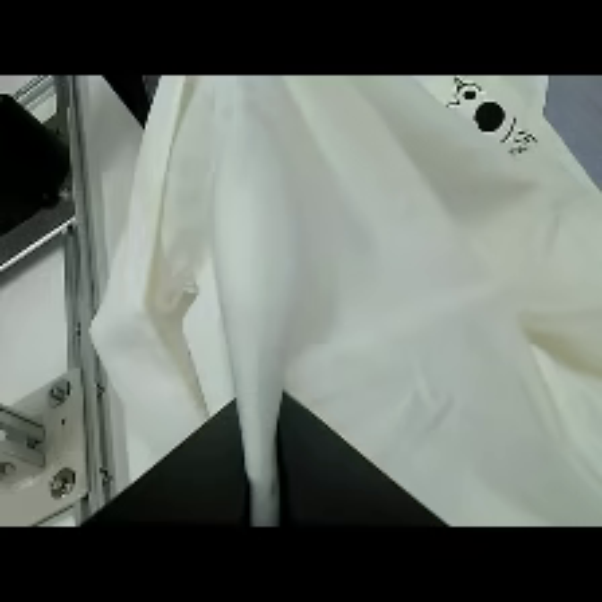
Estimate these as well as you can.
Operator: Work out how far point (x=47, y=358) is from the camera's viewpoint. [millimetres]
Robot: Approx. 526mm.
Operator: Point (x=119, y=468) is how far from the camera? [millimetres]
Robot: Approx. 427mm.
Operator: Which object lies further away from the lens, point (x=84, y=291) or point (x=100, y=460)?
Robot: Point (x=84, y=291).
